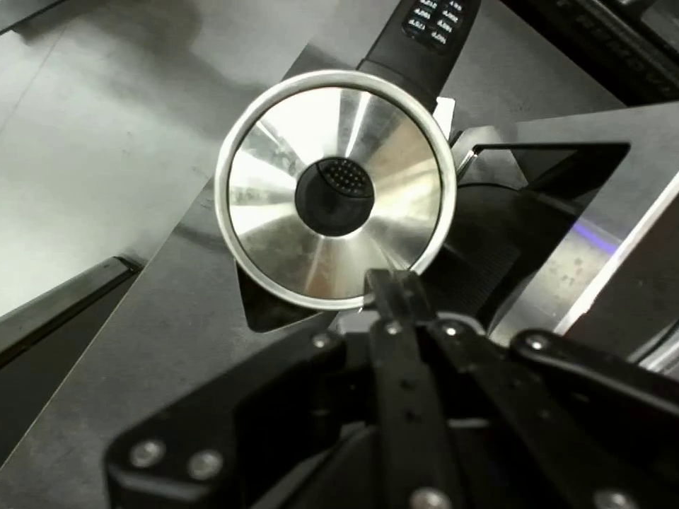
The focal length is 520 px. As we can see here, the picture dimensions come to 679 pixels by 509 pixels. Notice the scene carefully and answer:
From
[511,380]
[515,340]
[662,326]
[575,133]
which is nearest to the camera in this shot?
[511,380]

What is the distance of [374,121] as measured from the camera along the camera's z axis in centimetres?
24.5

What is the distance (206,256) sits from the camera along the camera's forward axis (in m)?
0.48

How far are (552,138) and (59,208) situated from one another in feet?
4.53

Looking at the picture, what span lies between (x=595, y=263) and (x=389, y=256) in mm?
102

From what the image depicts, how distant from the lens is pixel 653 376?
0.11m

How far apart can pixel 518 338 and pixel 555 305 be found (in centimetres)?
6.1

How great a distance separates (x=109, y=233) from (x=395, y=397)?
141.8 cm

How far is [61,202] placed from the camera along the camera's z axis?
1.34 m

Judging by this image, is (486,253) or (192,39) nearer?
(486,253)

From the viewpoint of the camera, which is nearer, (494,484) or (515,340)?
(494,484)

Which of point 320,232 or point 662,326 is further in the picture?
point 320,232

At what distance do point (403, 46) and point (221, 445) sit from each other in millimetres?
214

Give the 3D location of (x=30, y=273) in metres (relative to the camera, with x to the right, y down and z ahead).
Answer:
(-0.849, 0.052, 1.371)

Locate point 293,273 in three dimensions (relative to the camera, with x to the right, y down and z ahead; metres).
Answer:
(-0.023, 0.009, 0.257)

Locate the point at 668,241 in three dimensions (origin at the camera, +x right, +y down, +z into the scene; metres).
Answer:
(0.099, -0.004, 0.164)

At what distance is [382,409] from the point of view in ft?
0.30

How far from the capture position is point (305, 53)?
1.473 ft

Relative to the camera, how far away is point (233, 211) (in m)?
0.25

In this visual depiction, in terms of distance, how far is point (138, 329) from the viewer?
0.49 metres

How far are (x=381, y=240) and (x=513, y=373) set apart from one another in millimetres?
153

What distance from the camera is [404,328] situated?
0.423ft

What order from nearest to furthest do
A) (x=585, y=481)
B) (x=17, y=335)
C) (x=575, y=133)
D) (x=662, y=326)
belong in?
(x=585, y=481) < (x=662, y=326) < (x=575, y=133) < (x=17, y=335)
